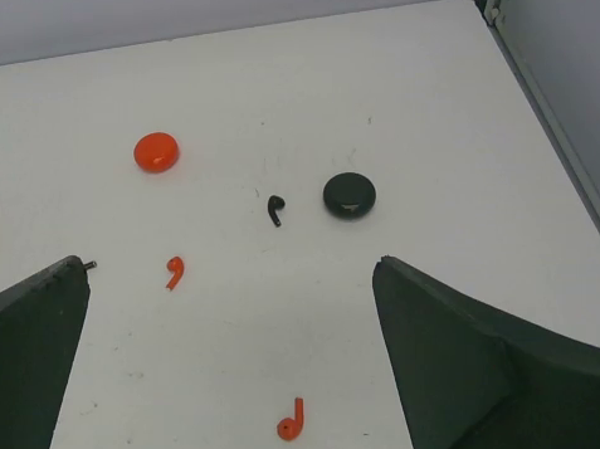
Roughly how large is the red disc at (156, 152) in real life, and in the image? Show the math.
True span ≈ 4.8 cm
Endpoints: (135, 152), (177, 152)
Span in the image = 177 - 135 = 42 px
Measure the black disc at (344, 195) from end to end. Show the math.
True span ≈ 4.7 cm
Endpoints: (323, 195), (375, 195)
Span in the image = 375 - 323 = 52 px
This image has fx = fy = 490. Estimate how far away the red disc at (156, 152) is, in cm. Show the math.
Distance from the camera = focal length · true span / span in the image = 490 · 4.8 / 42 = 56.0 cm
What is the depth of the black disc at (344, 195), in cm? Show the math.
Distance from the camera = focal length · true span / span in the image = 490 · 4.7 / 52 = 44.3 cm
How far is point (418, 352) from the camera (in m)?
0.115
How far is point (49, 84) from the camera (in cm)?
66.1
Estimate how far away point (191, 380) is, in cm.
39.6
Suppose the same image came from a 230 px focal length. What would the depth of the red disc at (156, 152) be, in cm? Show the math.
Distance from the camera = focal length · true span / span in the image = 230 · 4.8 / 42 = 26.3 cm
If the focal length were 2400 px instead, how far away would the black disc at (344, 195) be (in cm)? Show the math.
Distance from the camera = focal length · true span / span in the image = 2400 · 4.7 / 52 = 216.9 cm
